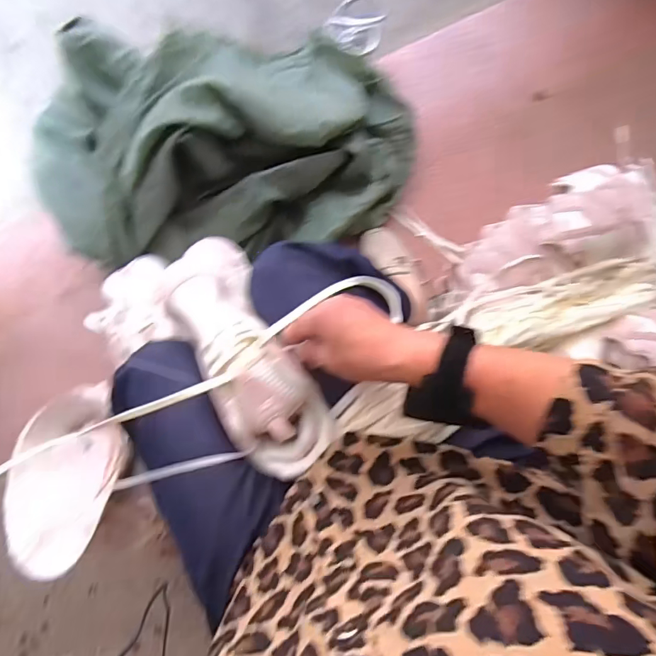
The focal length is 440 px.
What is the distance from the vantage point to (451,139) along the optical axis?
103.5 cm

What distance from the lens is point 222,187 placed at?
2.419 feet

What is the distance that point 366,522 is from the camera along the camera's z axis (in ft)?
1.101

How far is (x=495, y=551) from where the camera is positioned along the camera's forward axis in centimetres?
22.0

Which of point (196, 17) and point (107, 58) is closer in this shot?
point (107, 58)

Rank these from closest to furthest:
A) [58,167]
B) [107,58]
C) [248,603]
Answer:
[248,603], [107,58], [58,167]

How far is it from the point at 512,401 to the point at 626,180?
0.637 m

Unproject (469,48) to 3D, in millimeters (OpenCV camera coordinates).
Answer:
(300, -593, 973)

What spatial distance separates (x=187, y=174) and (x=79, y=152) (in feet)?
0.804

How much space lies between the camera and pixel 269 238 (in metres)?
0.832

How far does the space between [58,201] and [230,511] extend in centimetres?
72.2

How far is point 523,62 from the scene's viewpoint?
994 mm

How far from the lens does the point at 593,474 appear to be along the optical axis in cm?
26.0

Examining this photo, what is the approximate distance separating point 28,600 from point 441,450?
0.934 meters

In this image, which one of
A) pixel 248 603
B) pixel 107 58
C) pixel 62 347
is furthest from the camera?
pixel 62 347

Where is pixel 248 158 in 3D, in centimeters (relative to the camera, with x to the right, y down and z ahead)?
(-12.8, -27.2, 72.2)

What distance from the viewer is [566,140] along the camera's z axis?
1042mm

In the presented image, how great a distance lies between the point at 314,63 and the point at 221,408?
2.420 feet

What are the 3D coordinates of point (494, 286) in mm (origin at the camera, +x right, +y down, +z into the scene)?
(276, -68, 749)

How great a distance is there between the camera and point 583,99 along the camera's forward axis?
3.317ft

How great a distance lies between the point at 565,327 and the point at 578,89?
0.617m

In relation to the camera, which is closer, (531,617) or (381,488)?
(531,617)
